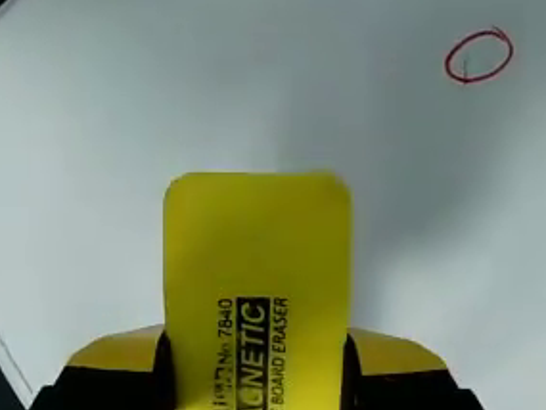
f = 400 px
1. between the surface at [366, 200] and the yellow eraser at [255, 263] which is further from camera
surface at [366, 200]
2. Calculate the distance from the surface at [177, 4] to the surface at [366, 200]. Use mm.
166
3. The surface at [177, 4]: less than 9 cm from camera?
no
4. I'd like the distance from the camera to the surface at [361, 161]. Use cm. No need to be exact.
19
